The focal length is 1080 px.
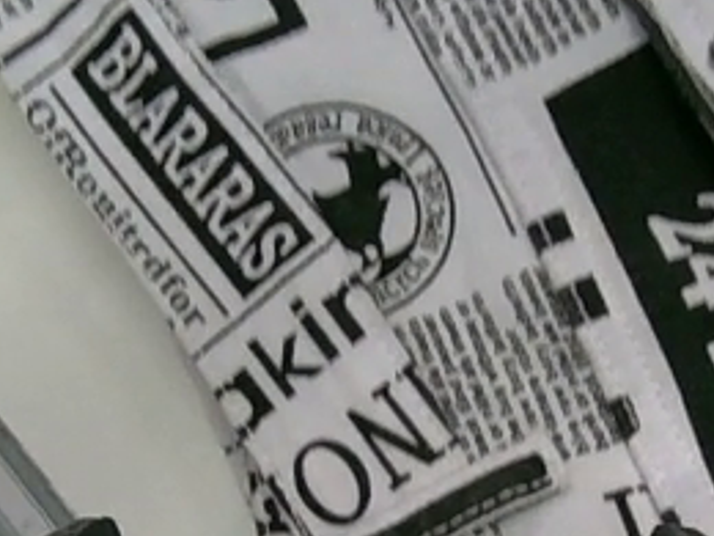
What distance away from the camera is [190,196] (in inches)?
9.31

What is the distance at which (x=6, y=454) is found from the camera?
0.278 meters

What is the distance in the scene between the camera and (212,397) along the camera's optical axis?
0.836 ft

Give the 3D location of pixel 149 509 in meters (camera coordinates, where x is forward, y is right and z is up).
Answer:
(0.259, -0.050, -0.059)

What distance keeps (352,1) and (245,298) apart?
6.5 centimetres

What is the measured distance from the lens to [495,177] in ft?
0.740

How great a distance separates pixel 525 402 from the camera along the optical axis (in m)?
0.213

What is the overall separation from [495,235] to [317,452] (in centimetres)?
5.8

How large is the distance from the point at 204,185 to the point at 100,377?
0.061m

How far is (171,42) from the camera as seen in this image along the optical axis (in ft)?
0.783

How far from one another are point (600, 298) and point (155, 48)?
10.8 centimetres

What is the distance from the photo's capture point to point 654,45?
216 millimetres

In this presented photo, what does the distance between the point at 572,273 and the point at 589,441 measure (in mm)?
33

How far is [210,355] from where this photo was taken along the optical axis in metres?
0.233

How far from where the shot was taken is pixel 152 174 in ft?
0.781

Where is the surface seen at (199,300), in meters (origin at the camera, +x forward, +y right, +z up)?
(0.235, -0.033, -0.008)

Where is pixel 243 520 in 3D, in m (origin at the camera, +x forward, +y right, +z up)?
(0.252, -0.027, -0.060)

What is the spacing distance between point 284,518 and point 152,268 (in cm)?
6.1
